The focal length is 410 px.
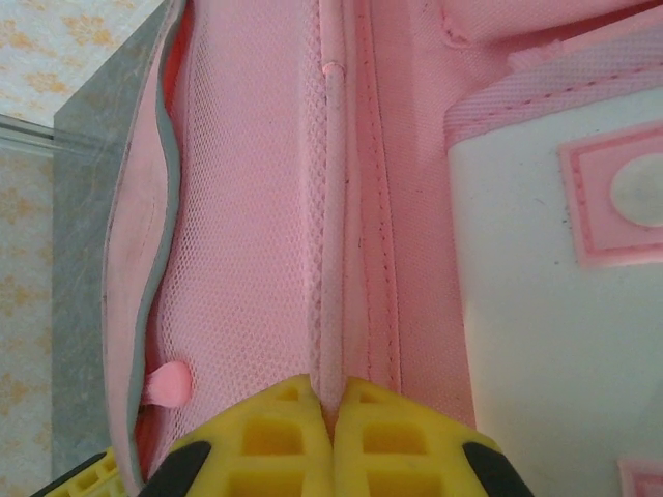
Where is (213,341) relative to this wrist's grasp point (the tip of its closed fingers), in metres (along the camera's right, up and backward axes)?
(-0.038, 0.006, -0.031)

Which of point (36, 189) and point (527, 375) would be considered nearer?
point (527, 375)

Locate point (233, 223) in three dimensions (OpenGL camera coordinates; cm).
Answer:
(-3.2, 0.7, -12.6)

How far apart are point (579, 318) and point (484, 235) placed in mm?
27

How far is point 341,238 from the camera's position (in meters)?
0.091

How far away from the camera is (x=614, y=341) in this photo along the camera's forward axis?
8.2cm

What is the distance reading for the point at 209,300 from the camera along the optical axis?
0.127m

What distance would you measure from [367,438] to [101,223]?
0.524 metres

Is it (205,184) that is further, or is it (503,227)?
(205,184)

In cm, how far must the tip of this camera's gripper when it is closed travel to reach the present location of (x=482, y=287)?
4.4

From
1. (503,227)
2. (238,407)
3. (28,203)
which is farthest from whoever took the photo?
(28,203)

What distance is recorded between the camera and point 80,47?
0.495 metres

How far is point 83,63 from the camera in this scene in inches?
20.65

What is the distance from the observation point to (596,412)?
0.272 ft

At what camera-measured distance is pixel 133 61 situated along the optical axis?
0.475 meters

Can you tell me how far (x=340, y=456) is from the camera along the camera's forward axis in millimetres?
60

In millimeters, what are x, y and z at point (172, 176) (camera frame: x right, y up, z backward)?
(-57, 24, -141)

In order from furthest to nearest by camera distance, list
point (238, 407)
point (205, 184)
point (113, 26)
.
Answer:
point (113, 26)
point (205, 184)
point (238, 407)

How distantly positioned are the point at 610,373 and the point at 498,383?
23 millimetres

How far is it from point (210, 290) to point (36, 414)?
2.229ft

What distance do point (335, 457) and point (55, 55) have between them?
630 millimetres

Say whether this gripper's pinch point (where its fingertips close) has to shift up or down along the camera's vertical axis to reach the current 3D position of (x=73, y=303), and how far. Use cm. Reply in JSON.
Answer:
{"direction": "down", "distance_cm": 4.4}

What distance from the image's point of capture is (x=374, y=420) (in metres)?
0.071

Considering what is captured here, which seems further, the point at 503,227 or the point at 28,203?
the point at 28,203

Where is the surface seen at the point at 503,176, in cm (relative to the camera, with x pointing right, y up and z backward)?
(4.1, 1.7, -9.8)

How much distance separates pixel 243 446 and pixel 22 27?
592 millimetres

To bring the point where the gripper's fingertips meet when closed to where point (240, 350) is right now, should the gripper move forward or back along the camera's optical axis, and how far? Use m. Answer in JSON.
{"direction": "forward", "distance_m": 0.025}
